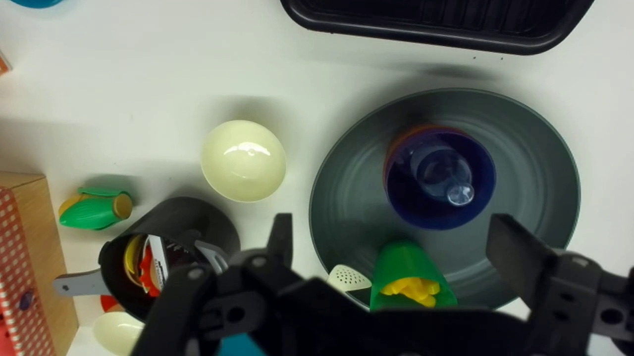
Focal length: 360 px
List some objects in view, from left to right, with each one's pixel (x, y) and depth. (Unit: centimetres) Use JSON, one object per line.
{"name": "wooden box", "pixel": [36, 320], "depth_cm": 38.5}
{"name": "cream bowl", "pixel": [118, 333], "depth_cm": 43.2}
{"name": "black pot", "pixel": [183, 221], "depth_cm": 34.3}
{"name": "cream bowl", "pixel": [243, 161], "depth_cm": 36.3}
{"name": "white slotted spatula", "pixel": [343, 278], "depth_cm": 36.7}
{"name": "large gray plate", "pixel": [351, 216], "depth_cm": 38.9}
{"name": "green cup", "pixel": [397, 260], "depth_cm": 35.2}
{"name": "dark blue bowl", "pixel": [404, 194], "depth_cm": 28.4}
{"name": "clear plastic bottle", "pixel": [441, 172], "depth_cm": 25.3}
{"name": "black tray", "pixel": [521, 27], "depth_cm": 31.7}

